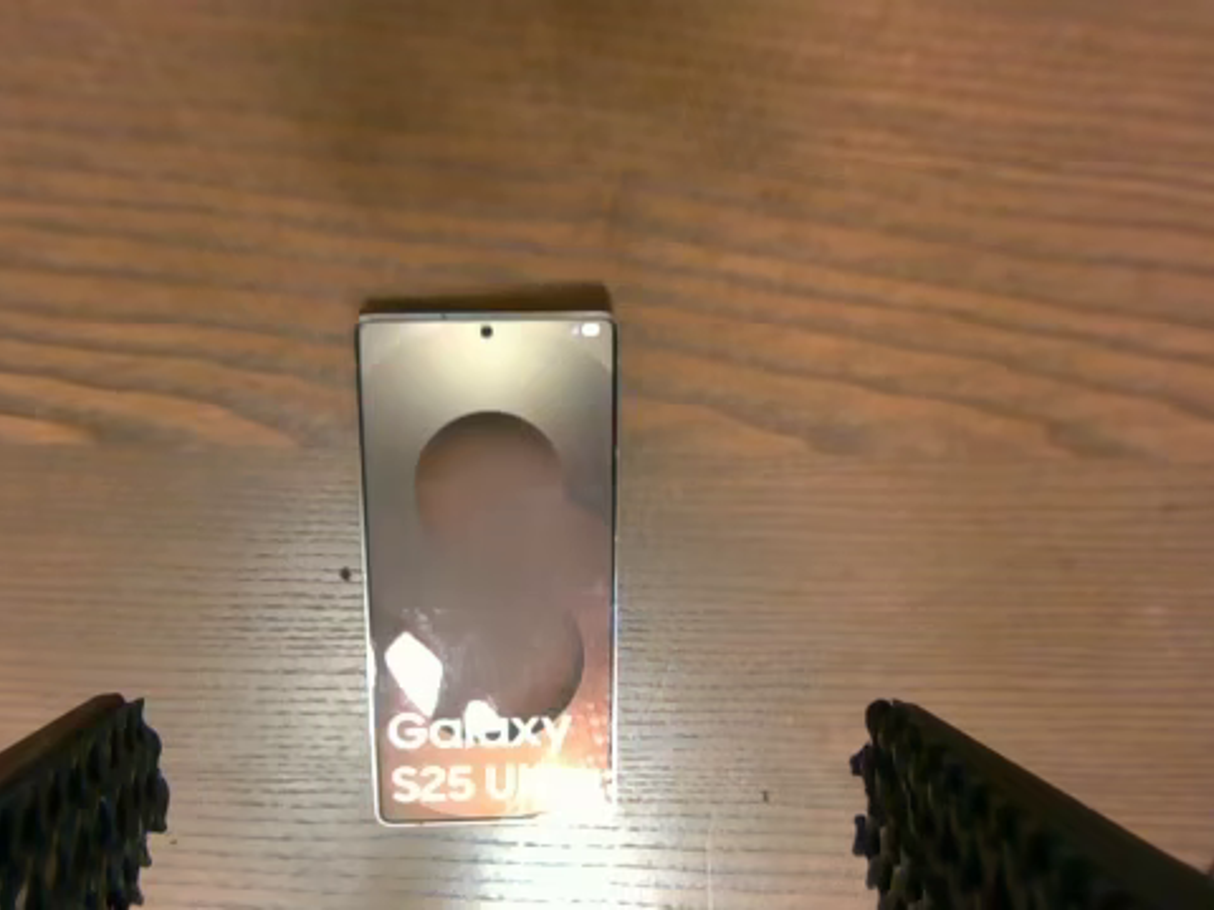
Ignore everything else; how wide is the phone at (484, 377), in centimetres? 7.5 centimetres
